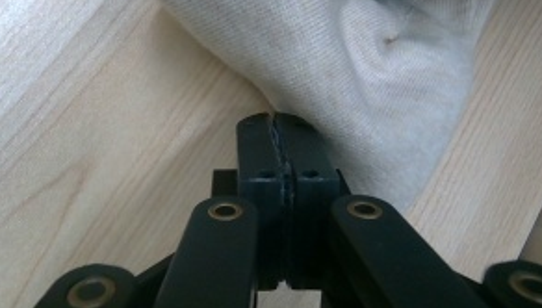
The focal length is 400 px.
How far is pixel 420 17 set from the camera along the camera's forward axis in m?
0.111

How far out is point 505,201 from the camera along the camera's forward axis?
0.445ft

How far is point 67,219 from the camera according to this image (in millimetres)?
95

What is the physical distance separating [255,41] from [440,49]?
54 mm

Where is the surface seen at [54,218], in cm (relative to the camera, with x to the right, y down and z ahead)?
(-5.3, 1.6, 9.4)

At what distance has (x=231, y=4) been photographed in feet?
0.276

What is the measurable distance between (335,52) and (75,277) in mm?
67

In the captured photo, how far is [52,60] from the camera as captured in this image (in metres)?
0.097

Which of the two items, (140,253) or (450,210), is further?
(450,210)

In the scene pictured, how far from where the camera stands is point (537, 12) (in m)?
0.146

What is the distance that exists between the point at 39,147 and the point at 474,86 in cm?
13.0

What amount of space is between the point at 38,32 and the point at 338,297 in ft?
0.303

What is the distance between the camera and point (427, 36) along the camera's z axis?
110 mm

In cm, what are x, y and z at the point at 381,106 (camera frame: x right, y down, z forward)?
(2.5, -1.1, 9.3)

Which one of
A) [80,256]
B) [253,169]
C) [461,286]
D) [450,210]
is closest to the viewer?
[461,286]

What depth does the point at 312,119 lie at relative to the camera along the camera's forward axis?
0.089 metres

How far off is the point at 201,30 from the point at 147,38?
2.2 centimetres

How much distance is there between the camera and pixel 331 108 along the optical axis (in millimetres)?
87

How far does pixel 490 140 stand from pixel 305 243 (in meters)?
0.090

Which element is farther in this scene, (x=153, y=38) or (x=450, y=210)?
(x=450, y=210)

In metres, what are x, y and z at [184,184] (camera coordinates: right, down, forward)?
(-0.023, 0.008, 0.104)

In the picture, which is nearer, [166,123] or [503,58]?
[166,123]

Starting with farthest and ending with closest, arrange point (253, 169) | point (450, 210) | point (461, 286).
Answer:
point (450, 210)
point (253, 169)
point (461, 286)
